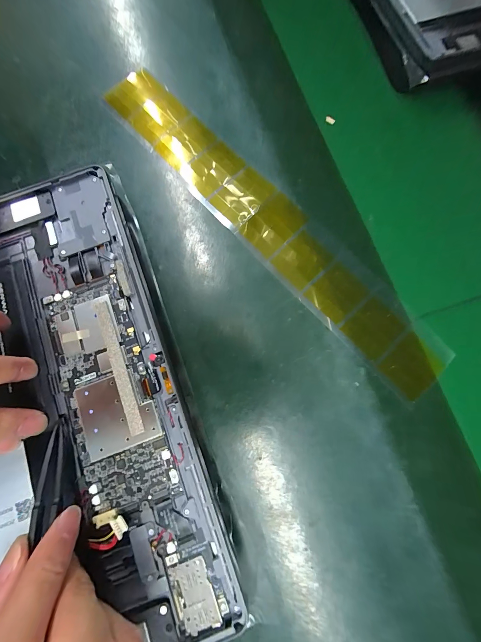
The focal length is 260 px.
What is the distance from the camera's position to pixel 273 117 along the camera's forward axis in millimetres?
203

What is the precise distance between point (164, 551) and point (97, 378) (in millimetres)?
90

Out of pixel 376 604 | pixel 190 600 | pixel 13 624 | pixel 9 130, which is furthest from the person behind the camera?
pixel 9 130

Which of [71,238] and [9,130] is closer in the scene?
[71,238]

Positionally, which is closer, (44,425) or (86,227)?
(44,425)

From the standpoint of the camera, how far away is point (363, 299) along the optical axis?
0.17 meters

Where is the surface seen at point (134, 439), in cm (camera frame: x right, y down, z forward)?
(-5.4, 6.1, 13.2)

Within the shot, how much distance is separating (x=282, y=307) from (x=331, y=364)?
4.8cm

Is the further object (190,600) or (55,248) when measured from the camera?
(55,248)

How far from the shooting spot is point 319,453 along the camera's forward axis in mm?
154

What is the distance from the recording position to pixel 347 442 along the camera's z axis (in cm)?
15.4

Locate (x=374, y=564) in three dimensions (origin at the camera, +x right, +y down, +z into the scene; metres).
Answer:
(0.075, 0.135, 0.141)

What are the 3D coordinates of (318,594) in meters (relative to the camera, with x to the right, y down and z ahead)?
(0.042, 0.147, 0.138)

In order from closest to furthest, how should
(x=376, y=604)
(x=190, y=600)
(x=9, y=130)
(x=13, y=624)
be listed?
(x=13, y=624)
(x=190, y=600)
(x=376, y=604)
(x=9, y=130)

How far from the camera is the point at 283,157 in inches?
7.66

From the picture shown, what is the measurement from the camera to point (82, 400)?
13.8 centimetres

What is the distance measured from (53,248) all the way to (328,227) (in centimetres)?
17.9

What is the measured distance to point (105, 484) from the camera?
0.426ft

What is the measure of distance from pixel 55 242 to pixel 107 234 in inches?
1.31

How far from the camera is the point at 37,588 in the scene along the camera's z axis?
9.1 centimetres

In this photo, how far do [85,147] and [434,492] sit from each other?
0.34 meters

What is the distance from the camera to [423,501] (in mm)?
143

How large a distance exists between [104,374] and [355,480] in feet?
0.51
